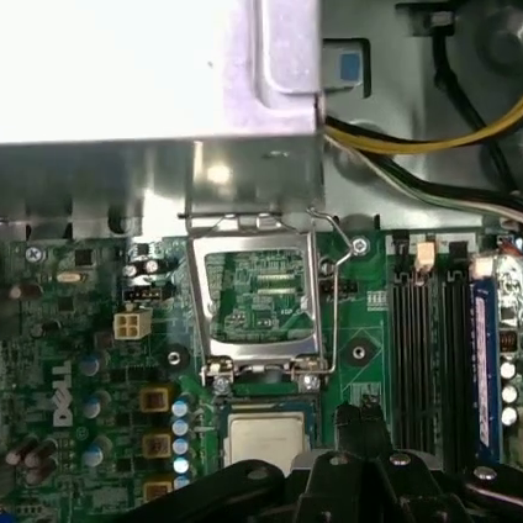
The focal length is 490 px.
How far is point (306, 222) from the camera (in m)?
0.200
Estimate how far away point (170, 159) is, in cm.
7.4
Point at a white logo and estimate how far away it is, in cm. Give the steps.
Pixel: (62, 374)
Opposite edges: (62, 365), (62, 427)
Size in pixels = 427 - 365 = 62 px
Actual size ≈ 2.5 cm
Distance from the camera = focal length · actual size / size in pixels = 490 · 2.5 / 62 = 19.8 cm
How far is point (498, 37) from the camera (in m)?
0.216
